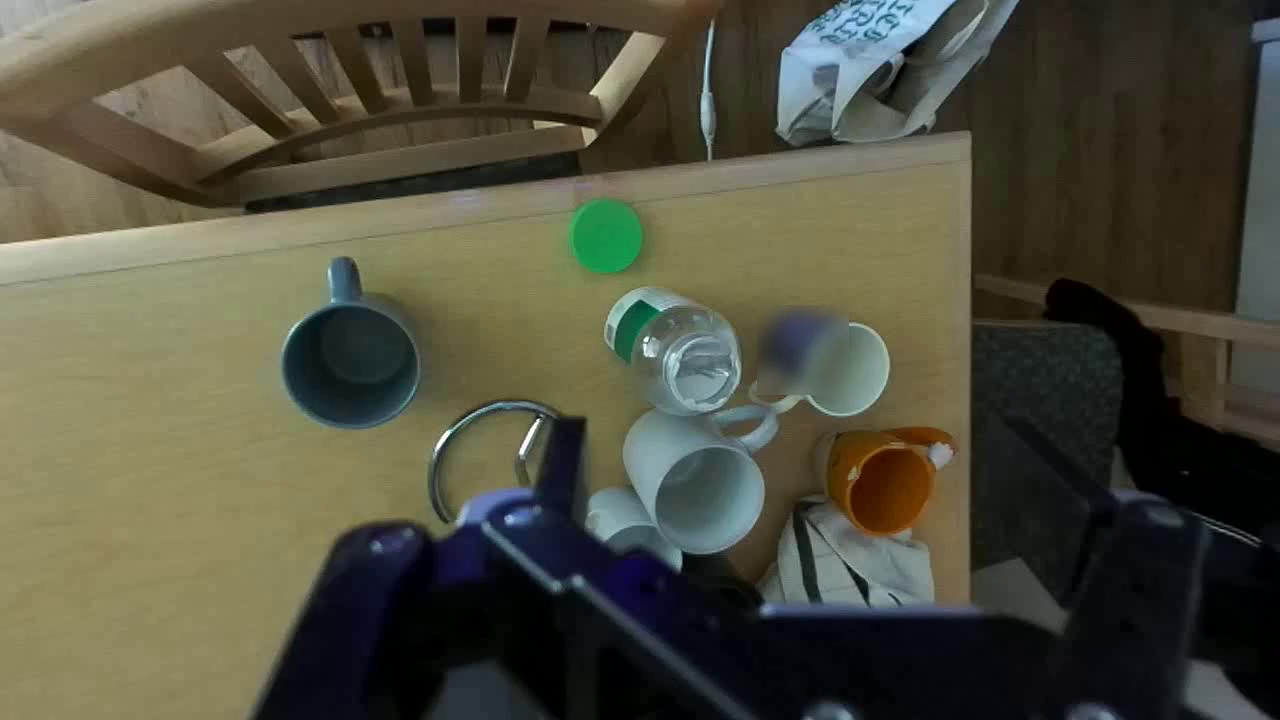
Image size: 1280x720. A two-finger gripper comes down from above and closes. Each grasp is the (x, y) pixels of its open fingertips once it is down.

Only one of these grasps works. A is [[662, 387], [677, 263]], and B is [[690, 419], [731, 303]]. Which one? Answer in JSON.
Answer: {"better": "B", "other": "finger_hits_object"}

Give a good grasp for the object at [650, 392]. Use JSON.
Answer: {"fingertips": [[636, 405], [747, 357]]}

